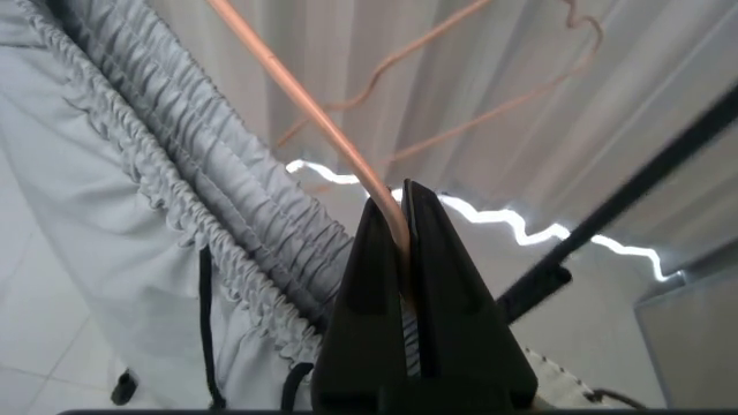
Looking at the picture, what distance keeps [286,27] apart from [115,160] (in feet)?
2.92

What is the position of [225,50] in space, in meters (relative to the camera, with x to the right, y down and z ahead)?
(-0.385, -0.435, 1.037)

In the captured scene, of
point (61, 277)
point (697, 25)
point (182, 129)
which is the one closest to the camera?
point (182, 129)

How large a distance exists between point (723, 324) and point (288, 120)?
138.6 cm

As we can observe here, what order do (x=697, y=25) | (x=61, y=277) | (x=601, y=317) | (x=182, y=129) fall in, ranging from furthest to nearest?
1. (x=601, y=317)
2. (x=61, y=277)
3. (x=697, y=25)
4. (x=182, y=129)

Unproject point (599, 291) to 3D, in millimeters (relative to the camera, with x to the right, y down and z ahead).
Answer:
(827, 298, 1290)

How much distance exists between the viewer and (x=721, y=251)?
116.0 cm

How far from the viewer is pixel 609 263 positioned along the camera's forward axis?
53.20 inches

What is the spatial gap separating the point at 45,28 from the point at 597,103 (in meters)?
1.09

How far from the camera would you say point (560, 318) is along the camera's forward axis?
3.994ft

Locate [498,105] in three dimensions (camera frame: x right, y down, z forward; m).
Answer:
(0.368, -0.275, 1.011)

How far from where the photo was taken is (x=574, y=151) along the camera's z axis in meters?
1.07

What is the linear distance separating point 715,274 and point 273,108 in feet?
4.60

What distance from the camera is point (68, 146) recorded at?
0.615 ft

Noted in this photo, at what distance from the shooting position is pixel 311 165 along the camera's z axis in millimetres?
1355

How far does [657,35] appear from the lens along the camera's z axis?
2.615ft

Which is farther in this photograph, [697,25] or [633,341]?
[633,341]

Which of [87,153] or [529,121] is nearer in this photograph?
[87,153]

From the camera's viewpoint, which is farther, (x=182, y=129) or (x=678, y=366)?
(x=678, y=366)

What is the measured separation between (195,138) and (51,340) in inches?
43.60

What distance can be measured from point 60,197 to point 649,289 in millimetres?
1649

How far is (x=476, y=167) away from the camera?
3.948 ft

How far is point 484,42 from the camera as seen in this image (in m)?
0.88
